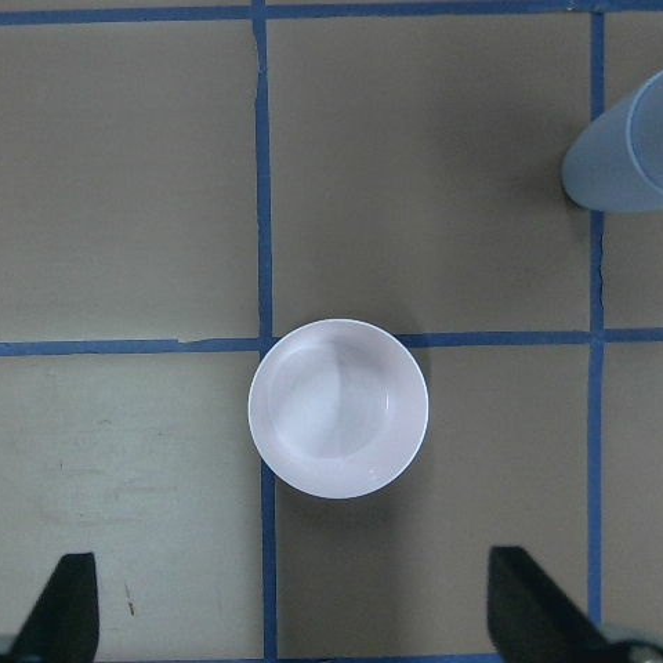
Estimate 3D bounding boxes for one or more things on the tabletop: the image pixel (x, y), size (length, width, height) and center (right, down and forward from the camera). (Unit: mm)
- white bowl: [337, 408]; [118, 117, 40]; [1, 52, 456] mm

